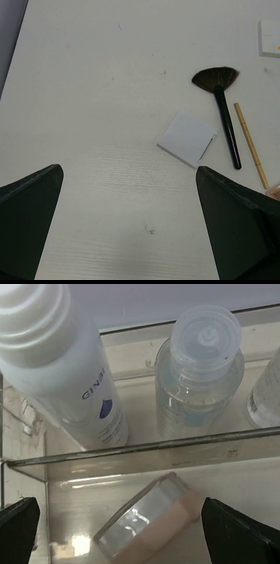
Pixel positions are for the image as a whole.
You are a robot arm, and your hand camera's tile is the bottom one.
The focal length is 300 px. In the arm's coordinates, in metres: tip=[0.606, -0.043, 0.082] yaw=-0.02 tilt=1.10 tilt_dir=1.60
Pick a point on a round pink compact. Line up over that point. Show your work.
Round pink compact: at (146, 535)
Going straight down, the gripper lands at: (121, 507)
Gap right in the image ≈ 0.013 m
Gap up in the image ≈ -0.015 m
Image right, in the arm's axes = (cos(yaw), sin(yaw)) = (cos(-0.02), sin(-0.02)) = (1.000, -0.020)
Image up, in the arm's axes = (-sin(yaw), cos(yaw)) = (0.020, 1.000)
Move = gap right × image right + gap up × image up = 0.013 × (1.000, -0.020) + (-0.015) × (0.020, 1.000) = (0.013, -0.015) m
New position = tip + move = (0.606, -0.043) + (0.013, -0.015) = (0.619, -0.058) m
Length of the move = √(0.013² + (-0.015)²) = 0.01985 m
Lined up to begin with (within 0.02 m)? 0.01985 < 0.02, so yes
